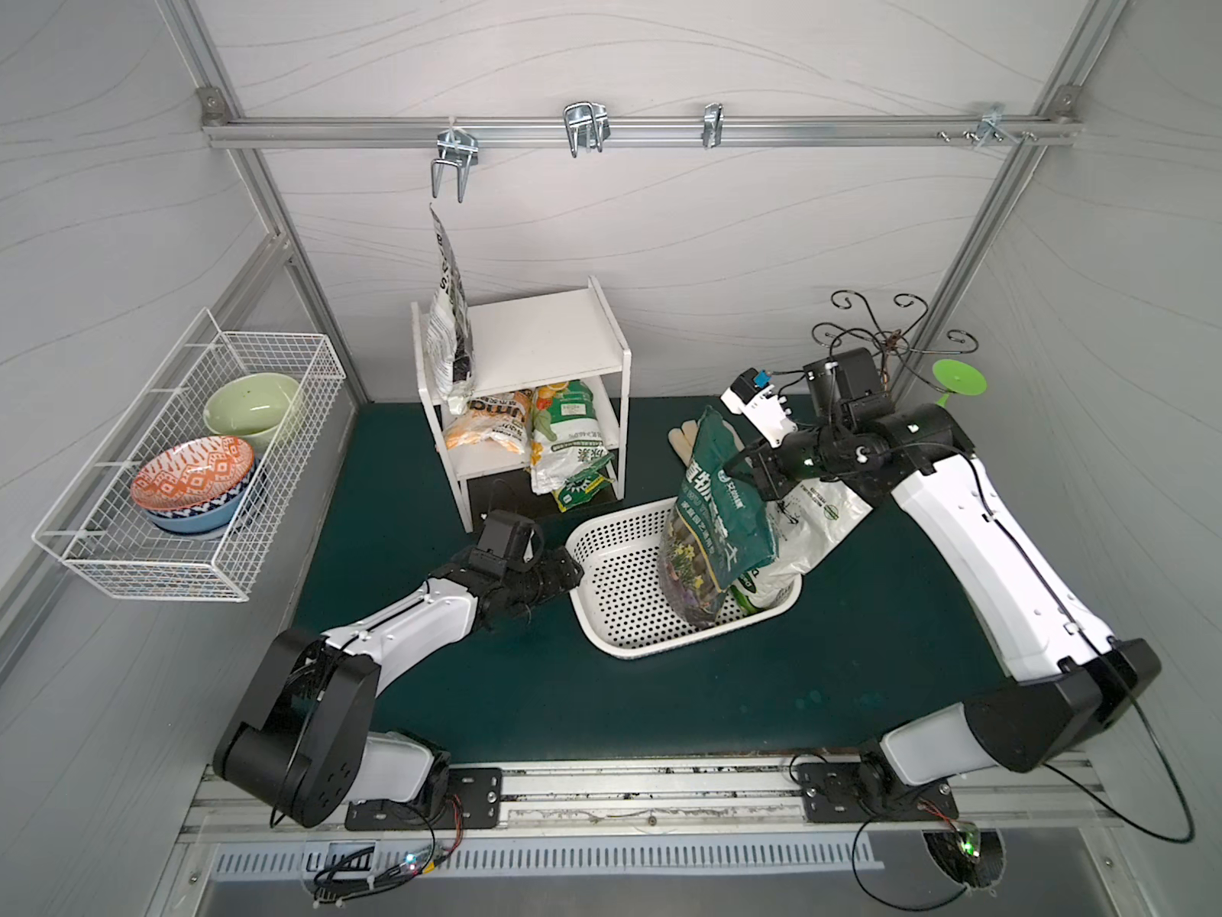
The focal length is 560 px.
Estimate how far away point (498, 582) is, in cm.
67.8
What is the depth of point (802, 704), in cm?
83.0
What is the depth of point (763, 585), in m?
0.86
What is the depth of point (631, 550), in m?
0.99
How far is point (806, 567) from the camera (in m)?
0.82
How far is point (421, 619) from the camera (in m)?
0.56
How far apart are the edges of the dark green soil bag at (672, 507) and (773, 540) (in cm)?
18.8
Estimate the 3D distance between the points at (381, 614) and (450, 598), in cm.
8.1
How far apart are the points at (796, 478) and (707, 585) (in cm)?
21.3
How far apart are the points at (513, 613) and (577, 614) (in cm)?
9.4
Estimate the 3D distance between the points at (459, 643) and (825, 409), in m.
0.47
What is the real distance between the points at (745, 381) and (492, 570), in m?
0.39
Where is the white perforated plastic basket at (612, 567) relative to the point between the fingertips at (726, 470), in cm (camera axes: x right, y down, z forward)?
-14.9, 17.7, 23.2
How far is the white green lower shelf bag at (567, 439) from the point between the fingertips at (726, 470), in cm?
27.2
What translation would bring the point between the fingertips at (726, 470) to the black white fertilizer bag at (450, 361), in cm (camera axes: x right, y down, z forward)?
-35.1, -13.7, -5.2
